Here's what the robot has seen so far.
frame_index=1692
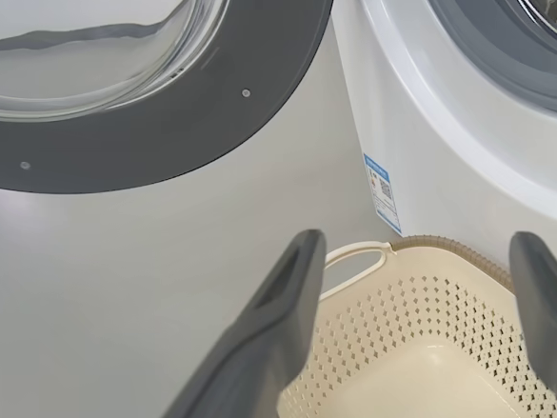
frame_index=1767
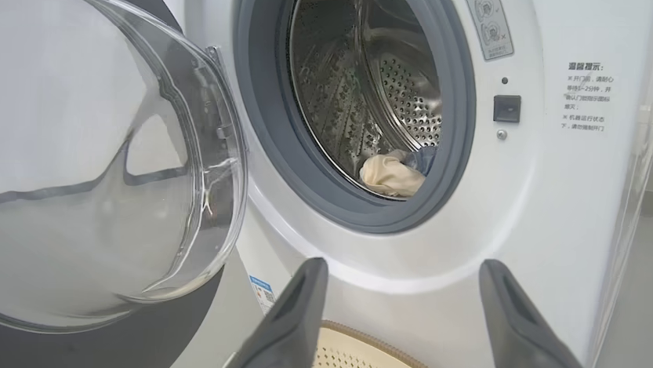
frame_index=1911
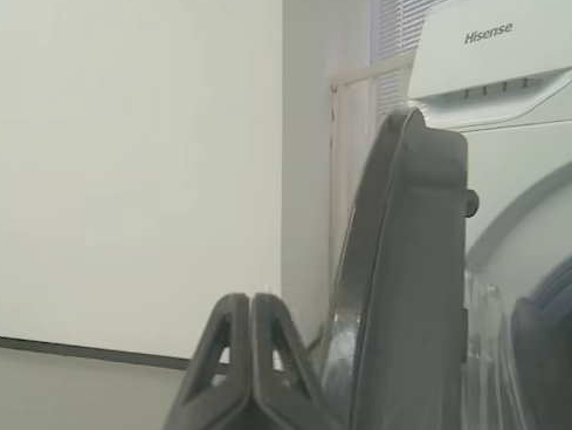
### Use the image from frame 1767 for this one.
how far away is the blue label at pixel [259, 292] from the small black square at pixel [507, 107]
59.4 cm

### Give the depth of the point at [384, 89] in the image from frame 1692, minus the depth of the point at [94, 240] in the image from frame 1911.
-156.4 cm

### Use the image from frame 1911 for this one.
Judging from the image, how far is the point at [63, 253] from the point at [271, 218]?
86.0 cm

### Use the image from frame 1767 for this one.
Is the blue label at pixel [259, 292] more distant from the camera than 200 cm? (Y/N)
N

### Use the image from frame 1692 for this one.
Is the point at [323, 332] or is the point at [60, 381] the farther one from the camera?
The point at [60, 381]

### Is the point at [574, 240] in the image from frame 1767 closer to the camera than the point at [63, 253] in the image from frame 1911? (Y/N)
Y

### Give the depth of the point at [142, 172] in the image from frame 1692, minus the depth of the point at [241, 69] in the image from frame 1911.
-133.0 cm

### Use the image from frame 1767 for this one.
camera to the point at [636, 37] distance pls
22.3 cm

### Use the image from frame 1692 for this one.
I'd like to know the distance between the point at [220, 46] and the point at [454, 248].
29.5 cm

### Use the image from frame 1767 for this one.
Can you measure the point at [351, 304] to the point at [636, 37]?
45.7 cm

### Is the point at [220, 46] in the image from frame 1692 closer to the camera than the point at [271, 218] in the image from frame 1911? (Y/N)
Y

